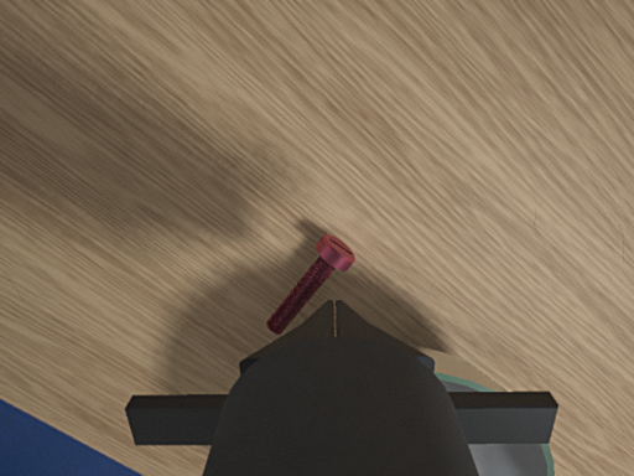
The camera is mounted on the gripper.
Which one is closer up, the spot at pixel (604, 361) or the spot at pixel (266, 114)? the spot at pixel (266, 114)
what is distance of the spot at pixel (353, 306) to the camera approx. 21.1cm
Tell me the distance from the camera to the bolt at (315, 277). approx. 19.0cm
From where the camera sits, does the spot at pixel (88, 86) lie nearer than the spot at pixel (14, 339)? yes
Where along the depth axis is the spot at pixel (328, 195), counting from the camera? approx. 18.9cm
the spot at pixel (129, 101) further than 32cm from cam no
